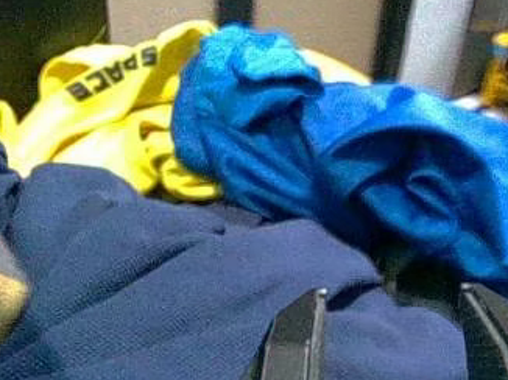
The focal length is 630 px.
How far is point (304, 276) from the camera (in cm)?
23.0
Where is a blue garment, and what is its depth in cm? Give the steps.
Location: (402, 178)
Opposite edges: (390, 257), (450, 100)
Size in pixels = √((450 − 390)² + (257 − 100)²) = 168 px
True size ≈ 9.5 cm
Depth = focal length × true size / size in pixels = 630 × 9.5 / 168 = 35.6 cm
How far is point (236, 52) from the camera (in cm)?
36.7
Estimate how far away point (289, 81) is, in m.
0.335
